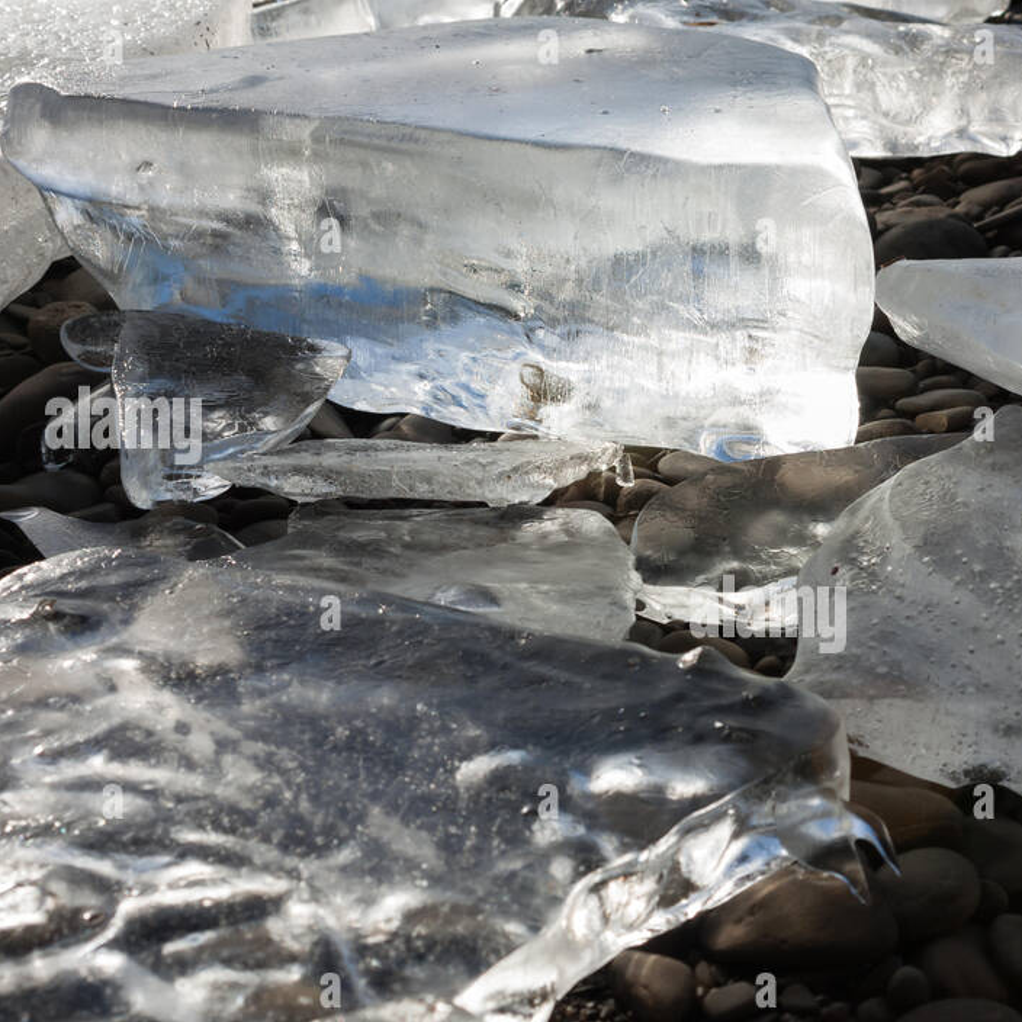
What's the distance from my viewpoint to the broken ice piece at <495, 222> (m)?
About 1.24 metres
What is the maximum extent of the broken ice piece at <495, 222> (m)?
About 0.42 metres
